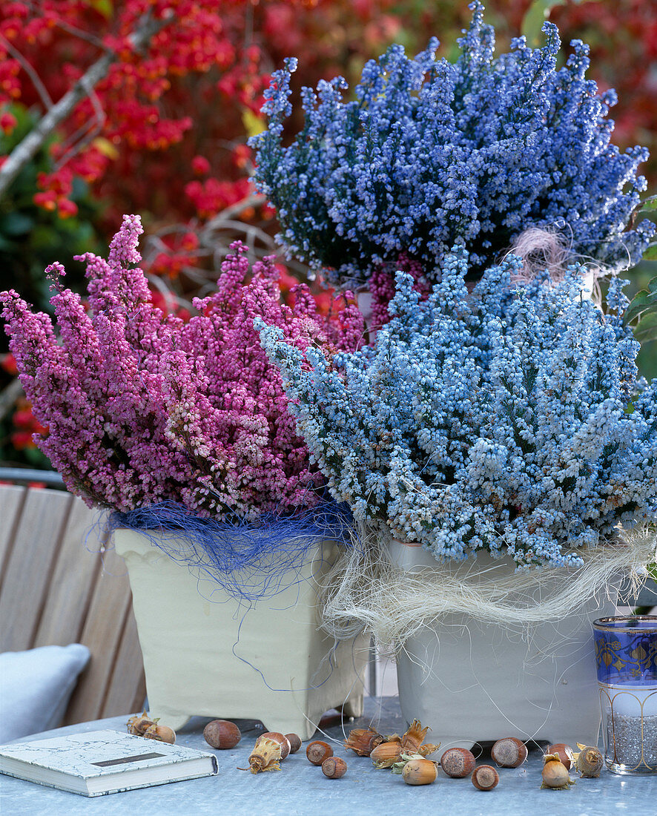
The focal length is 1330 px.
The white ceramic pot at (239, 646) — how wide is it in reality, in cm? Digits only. 15.7
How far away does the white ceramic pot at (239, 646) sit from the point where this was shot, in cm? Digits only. 84.2
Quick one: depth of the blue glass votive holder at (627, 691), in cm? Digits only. 75.7
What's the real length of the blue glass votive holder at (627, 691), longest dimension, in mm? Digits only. 89
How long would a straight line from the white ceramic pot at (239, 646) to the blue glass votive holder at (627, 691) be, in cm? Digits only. 24.3
